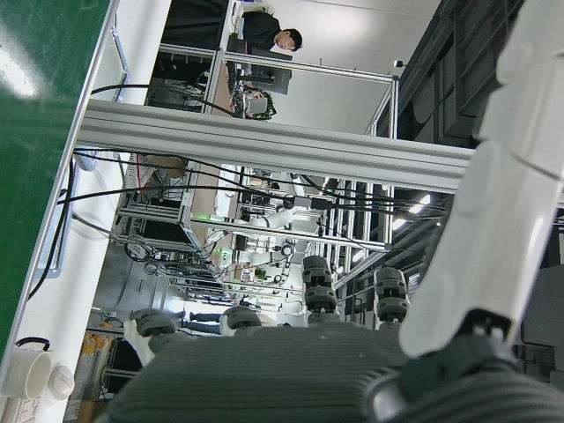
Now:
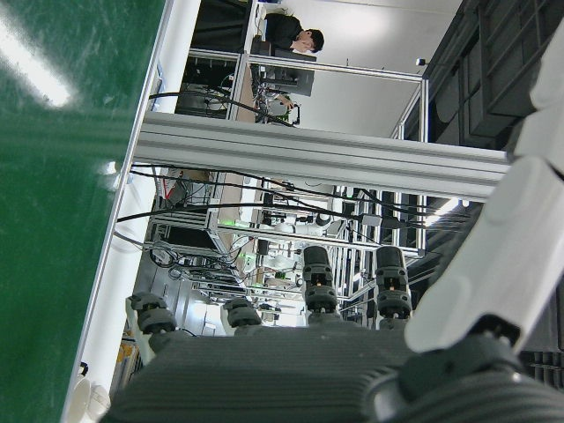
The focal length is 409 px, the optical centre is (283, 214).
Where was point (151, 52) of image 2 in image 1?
[94, 47]
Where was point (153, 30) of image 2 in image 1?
[97, 27]
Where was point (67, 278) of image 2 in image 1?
[8, 236]
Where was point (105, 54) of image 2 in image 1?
[44, 47]
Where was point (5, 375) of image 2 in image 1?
out of view
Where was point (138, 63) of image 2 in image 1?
[81, 56]
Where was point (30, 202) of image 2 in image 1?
out of view
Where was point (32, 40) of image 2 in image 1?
out of view
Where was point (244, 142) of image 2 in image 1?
[186, 130]
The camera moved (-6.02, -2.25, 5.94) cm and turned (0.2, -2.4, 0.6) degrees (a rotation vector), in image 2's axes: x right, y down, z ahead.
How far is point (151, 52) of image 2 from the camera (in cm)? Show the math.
Same point in image 1: (94, 47)
Lens distortion: small
Corrected for the turn = (94, 47) rotated by (-0.2, 2.4, -0.6) degrees = (113, 54)
Parallax in x = 113 - 151 = -38 px
Pixels from centre = 113 - 283 = -170 px
Depth = (focal length * move right - pixels from centre * move ahead) / parallax = (409 * (-6.02) - (-170) * 5.94) / (-38) = (-2462.18 - (-1009.8)) / (-38) = -1452.38 / (-38) = 38.2 cm
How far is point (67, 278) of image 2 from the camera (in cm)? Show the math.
Same point in image 1: (8, 236)
Lens distortion: small
Corrected for the turn = (8, 236) rotated by (-0.2, 2.4, -0.6) degrees = (32, 240)
Parallax in y = 240 - 278 = -38 px
Pixels from centre = 240 - 214 = 26 px
Depth = (focal length * move down - pixels from centre * move ahead) / parallax = (409 * (-2.25) - 26 * 5.94) / (-38) = (-920.25 - 154.44) / (-38) = -1074.69 / (-38) = 28.3 cm
